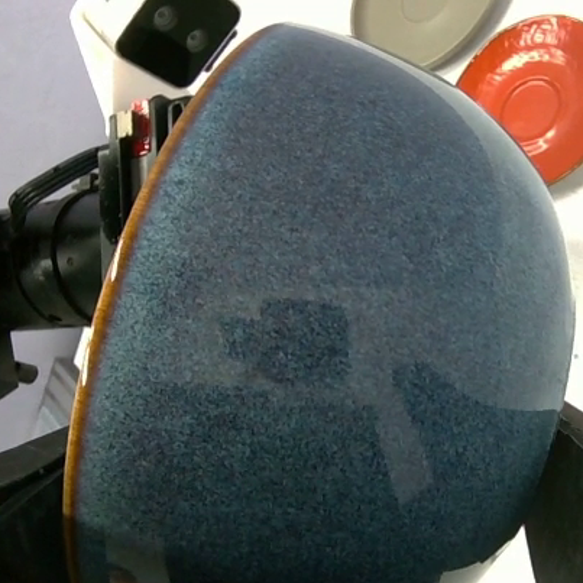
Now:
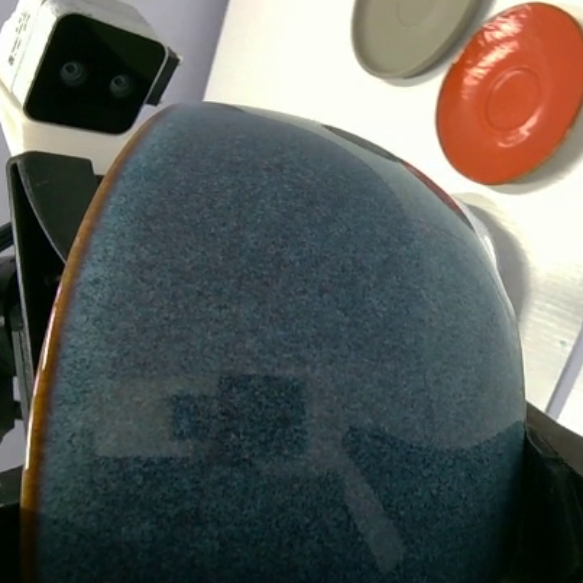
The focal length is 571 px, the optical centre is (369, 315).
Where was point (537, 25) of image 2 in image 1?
[561, 38]
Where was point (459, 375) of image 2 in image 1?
moved
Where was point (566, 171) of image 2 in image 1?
[580, 188]
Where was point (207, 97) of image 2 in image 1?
hidden
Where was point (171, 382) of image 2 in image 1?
moved
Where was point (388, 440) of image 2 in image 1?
moved
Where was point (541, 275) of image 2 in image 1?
hidden
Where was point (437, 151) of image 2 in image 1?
hidden
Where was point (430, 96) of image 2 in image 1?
hidden
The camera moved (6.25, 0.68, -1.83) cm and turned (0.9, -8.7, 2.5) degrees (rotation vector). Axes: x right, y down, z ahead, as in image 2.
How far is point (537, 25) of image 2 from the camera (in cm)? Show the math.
In image 1: (561, 38)
Lens distortion: small
Corrected for the turn = (561, 38) rotated by (-0.9, 8.7, -2.5) degrees = (648, 21)
Parallax in x = 648 − 537 = 111 px
Pixels from centre = 648 − 369 = 279 px
Depth = (focal length × move right − pixels from centre × move ahead) / parallax = (571 × 6.25 − 279 × (-1.83)) / 111 = (3568.75 − (-510.57)) / 111 = 4079.32 / 111 = 36.8 cm
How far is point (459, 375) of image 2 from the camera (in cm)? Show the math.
In image 1: it moved, so can't triangulate
Estimated depth ≈ 8.5 cm
